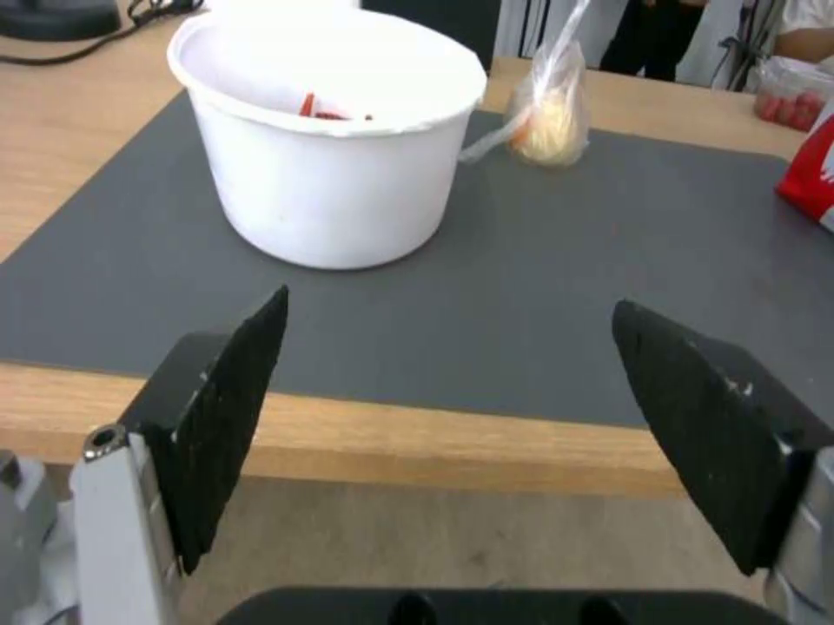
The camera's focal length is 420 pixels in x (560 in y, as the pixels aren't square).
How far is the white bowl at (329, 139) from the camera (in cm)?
27.6
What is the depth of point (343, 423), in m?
0.226
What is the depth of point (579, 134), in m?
0.450
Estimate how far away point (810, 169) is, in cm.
45.5
